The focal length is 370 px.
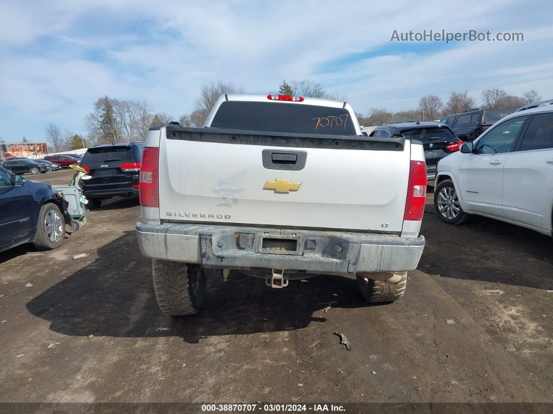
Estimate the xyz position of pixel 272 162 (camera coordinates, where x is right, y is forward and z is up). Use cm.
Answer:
(-3, 276, 33)

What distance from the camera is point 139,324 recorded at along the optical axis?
3584 millimetres

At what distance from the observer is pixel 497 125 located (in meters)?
5.59

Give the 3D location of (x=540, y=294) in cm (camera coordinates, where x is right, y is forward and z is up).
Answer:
(278, 388, -92)

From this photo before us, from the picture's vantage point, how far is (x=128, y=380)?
275 cm

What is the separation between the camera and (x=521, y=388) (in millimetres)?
2523

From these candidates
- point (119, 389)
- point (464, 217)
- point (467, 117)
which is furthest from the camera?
point (467, 117)

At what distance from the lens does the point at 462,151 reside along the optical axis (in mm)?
6172

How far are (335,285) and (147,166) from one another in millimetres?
2643

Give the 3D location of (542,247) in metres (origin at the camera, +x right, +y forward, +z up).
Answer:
(3.76, 5.21, -0.57)

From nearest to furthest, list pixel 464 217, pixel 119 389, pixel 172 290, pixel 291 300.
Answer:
1. pixel 119 389
2. pixel 172 290
3. pixel 291 300
4. pixel 464 217

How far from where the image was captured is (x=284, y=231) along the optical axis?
110 inches

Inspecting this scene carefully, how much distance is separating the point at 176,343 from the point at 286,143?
197cm

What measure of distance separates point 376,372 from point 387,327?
0.71m

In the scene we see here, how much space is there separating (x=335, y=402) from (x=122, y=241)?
539 centimetres

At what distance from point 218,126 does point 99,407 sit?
2.84 m

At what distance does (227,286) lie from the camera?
4438 mm

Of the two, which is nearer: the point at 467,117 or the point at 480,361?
the point at 480,361

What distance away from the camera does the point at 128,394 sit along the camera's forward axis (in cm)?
259

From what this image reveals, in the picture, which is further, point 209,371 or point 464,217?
point 464,217

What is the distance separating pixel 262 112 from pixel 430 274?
2.86 meters

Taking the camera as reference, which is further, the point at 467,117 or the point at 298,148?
the point at 467,117

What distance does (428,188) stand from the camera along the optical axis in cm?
1079
